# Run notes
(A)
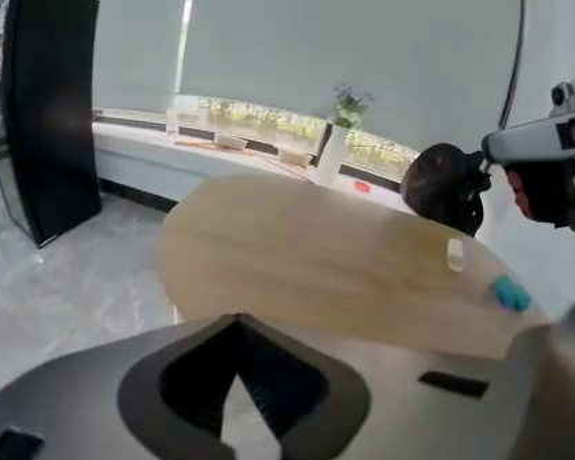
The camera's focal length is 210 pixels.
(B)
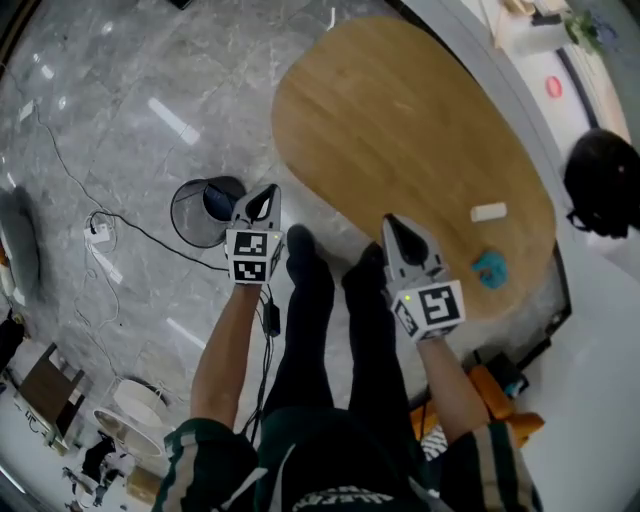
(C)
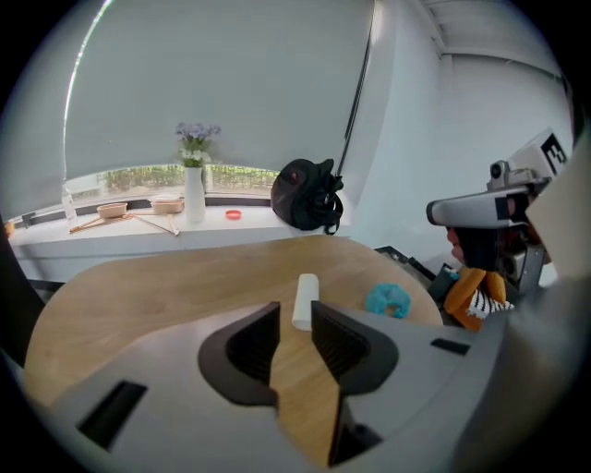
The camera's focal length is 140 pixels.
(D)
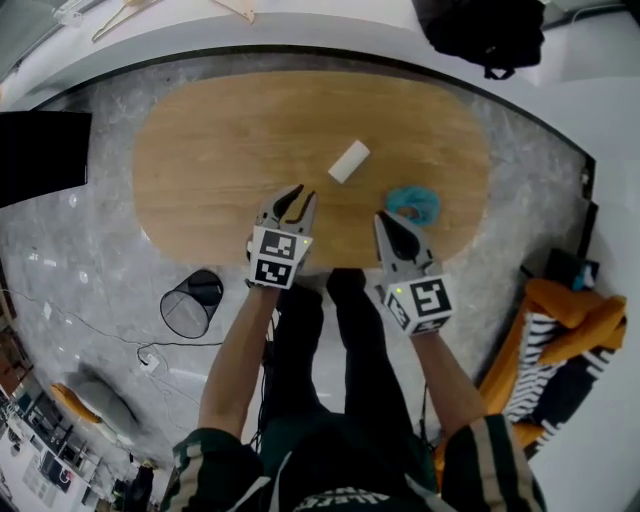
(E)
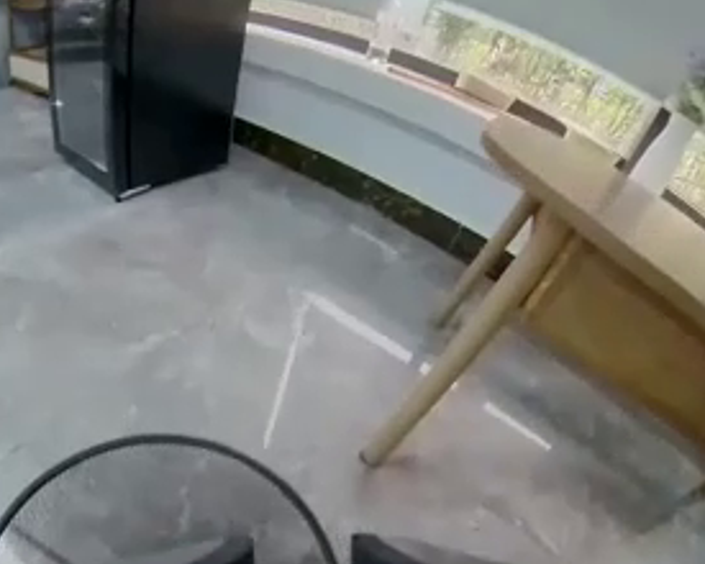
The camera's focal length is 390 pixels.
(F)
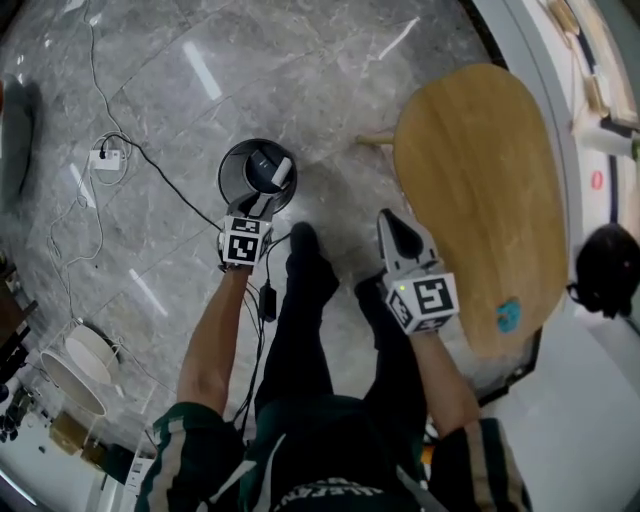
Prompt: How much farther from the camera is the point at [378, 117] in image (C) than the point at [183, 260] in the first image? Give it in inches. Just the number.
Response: 16

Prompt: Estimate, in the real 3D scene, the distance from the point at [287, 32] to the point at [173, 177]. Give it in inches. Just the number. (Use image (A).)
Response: 35

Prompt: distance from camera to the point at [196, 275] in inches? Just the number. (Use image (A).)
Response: 9

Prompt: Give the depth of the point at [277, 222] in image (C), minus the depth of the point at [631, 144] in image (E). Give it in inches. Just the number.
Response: -13

